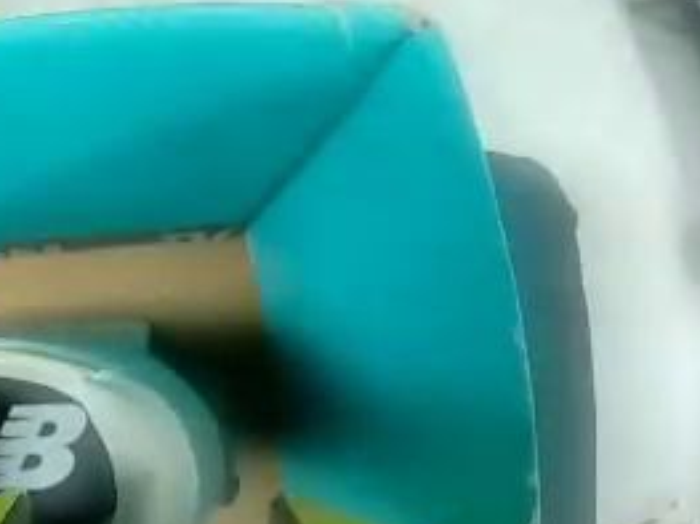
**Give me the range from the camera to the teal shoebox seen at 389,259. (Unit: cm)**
It's about 13.5 cm away.

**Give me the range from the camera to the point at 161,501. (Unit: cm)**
It's about 10.1 cm away.

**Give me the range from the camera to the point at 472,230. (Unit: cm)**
It's about 10.8 cm away.

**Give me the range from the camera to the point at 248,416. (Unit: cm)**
It's about 22.2 cm away.

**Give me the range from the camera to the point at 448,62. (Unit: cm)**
It's about 10.7 cm away.

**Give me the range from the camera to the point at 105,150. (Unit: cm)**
It's about 12.5 cm away.

